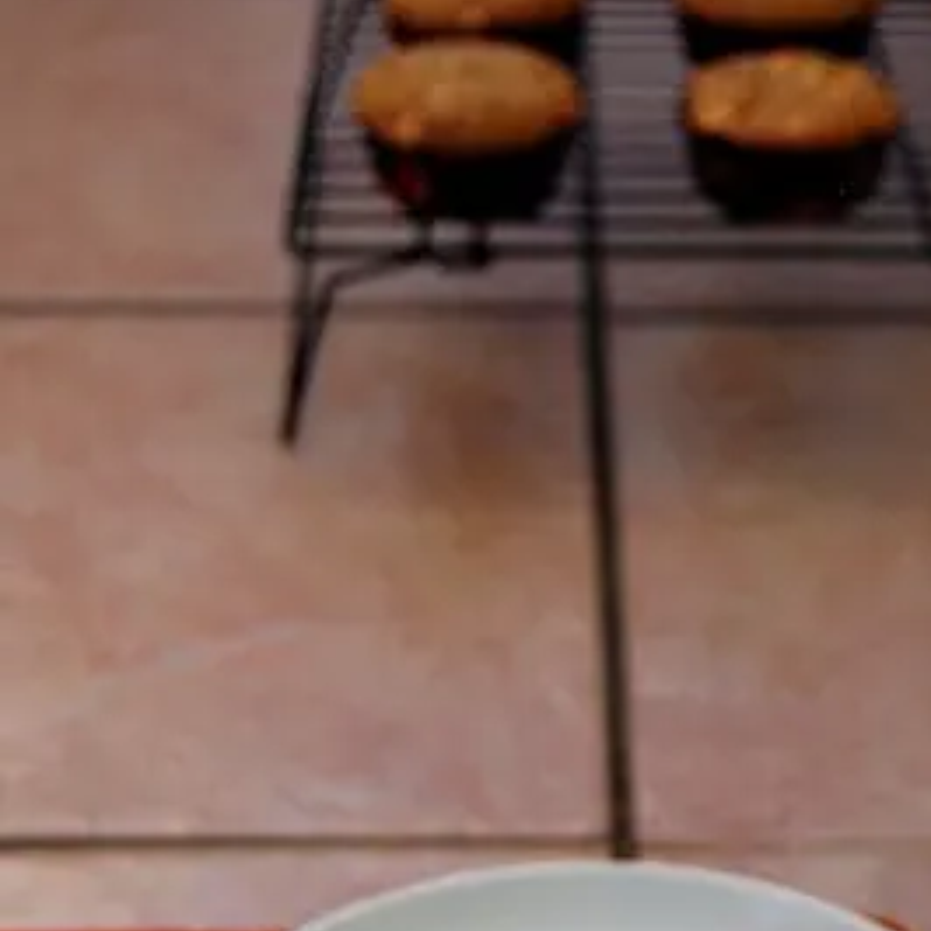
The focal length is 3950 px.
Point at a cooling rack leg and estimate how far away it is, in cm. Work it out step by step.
Location: (302, 355)
Edges: (288, 446), (313, 267)
Apparent span = sqrt((313 - 288)**2 + (446 - 267)**2) = 181 px
Actual span ~ 5.8 cm
Distance from the camera = focal length * actual span / apparent span = 3950 * 5.8 / 181 = 126.6 cm
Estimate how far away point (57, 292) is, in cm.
132.0
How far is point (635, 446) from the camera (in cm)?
123.4
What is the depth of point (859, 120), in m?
1.20
